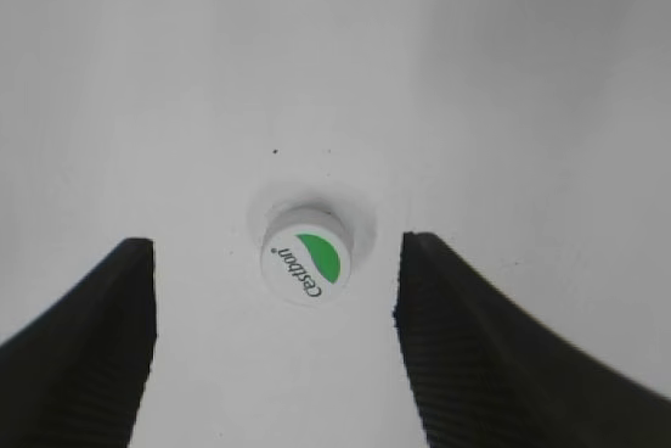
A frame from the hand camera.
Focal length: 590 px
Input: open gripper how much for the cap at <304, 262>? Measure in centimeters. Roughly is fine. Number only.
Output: 3
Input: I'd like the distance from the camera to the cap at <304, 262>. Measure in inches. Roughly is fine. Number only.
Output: 8
